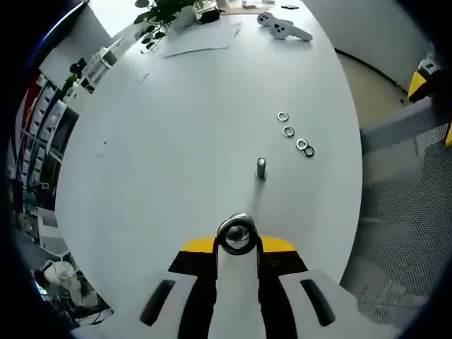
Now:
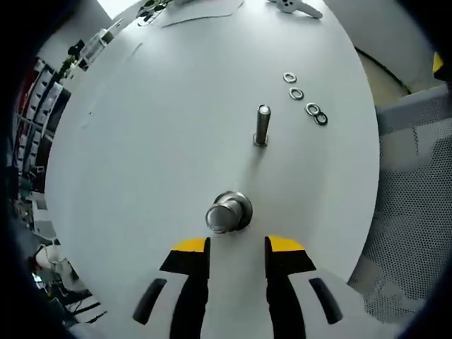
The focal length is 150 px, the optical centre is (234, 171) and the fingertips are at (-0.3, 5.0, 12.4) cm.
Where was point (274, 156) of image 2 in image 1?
[272, 185]
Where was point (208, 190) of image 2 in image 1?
[215, 209]
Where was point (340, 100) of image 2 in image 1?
[326, 131]
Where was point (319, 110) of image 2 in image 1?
[307, 144]
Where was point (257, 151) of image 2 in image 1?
[258, 185]
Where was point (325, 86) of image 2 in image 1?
[314, 119]
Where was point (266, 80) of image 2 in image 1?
[263, 120]
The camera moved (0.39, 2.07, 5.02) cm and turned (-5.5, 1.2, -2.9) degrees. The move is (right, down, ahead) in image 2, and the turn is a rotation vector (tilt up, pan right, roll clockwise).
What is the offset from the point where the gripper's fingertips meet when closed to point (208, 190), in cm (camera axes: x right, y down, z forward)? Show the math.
Same point in image 1: (215, 209)
Lens distortion: small
Without the rotation = (215, 209) rotated by (5.5, -1.2, 2.9) degrees = (211, 193)
Parallax in x = 211 - 208 = 3 px, too small to triangulate
Estimated depth ≈ 15.6 cm
Right of the camera = (x - centre x) * depth / focal length = (208 - 234) * 15.6 / 150 = -2.7 cm
Down from the camera = (y - centre y) * depth / focal length = (190 - 171) * 15.6 / 150 = 2.0 cm
Offset = (right, down, depth) - fingertips = (-2.7, 2.0, 15.6) - (-0.3, 5.0, 12.4) = (-2.4, -3.0, 3.2) cm
If I closed now, would that point be between the fingertips? no
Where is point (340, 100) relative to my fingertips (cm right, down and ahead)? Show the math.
Same point in image 1: (326, 131)
Lens distortion: too large to triangulate
Estimated depth ≈ 15.5 cm
Right of the camera ≈ 15.0 cm
Down from the camera ≈ -10.1 cm
Offset = (right, down, depth) - fingertips = (15.0, -10.1, 15.5) - (-0.3, 5.0, 12.4) = (15.3, -15.1, 3.1) cm
If I closed now, would that point be between the fingertips? no
